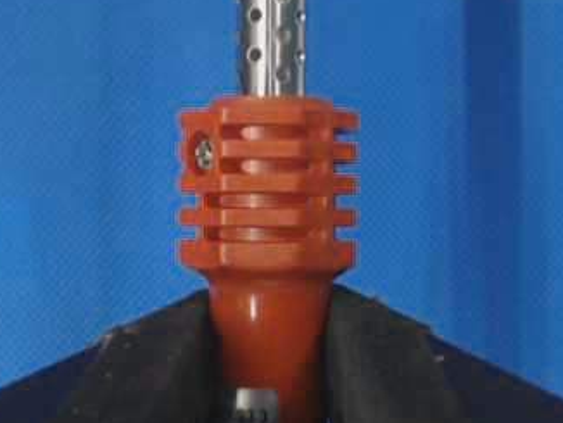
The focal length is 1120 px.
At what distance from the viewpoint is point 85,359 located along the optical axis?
0.376 feet

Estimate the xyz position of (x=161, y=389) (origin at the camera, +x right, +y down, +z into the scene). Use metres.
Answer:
(-0.011, 0.017, 0.104)

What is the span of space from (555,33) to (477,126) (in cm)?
2.3

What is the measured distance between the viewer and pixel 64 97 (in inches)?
8.35

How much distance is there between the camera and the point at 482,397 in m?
0.100

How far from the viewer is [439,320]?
22.1cm

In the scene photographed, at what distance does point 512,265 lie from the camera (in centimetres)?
22.1

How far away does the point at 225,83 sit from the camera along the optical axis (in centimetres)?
21.5

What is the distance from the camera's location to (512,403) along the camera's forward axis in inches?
3.91

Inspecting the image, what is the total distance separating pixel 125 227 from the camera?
0.215m

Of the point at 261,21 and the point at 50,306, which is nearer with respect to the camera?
the point at 261,21

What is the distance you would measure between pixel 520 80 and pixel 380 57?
2.8cm

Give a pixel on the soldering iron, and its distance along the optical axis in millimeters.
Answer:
[268, 194], 146 millimeters

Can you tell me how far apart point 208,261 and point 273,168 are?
0.015m

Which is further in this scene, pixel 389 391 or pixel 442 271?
pixel 442 271

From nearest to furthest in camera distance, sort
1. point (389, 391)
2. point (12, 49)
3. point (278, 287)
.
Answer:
1. point (389, 391)
2. point (278, 287)
3. point (12, 49)

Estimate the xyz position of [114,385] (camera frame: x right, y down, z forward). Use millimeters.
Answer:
(-16, 16, 105)
